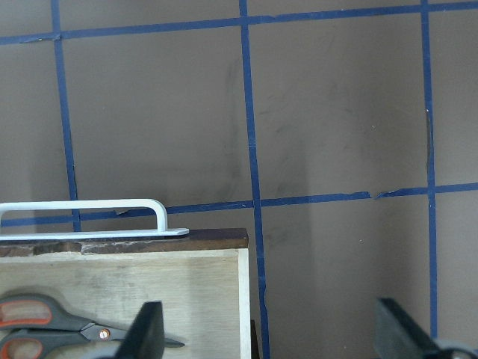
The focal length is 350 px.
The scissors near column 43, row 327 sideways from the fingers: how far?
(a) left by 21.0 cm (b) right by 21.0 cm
(a) left by 21.0 cm
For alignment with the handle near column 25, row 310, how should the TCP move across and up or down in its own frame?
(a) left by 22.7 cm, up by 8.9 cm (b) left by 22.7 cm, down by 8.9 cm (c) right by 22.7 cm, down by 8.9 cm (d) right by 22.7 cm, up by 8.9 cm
(b) left by 22.7 cm, down by 8.9 cm
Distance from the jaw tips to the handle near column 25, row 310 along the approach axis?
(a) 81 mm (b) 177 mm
(b) 177 mm
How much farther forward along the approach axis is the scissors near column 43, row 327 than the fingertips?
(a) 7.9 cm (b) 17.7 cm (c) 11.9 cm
(b) 17.7 cm
